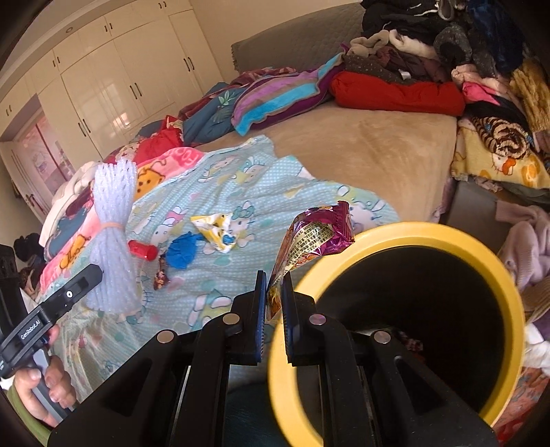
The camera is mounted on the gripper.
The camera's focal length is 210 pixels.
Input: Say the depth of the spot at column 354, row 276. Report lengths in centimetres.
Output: Roughly 21.4 cm.
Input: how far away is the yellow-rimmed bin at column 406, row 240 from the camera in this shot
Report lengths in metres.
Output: Around 0.202 m.
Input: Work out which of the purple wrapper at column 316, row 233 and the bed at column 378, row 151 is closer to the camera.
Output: The purple wrapper is the nearer one.
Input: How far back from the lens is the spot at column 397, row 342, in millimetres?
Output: It's about 61 mm away.
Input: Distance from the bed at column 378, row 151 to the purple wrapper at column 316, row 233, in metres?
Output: Looks like 0.391 m.
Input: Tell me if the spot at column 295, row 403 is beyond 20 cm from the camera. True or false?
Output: false
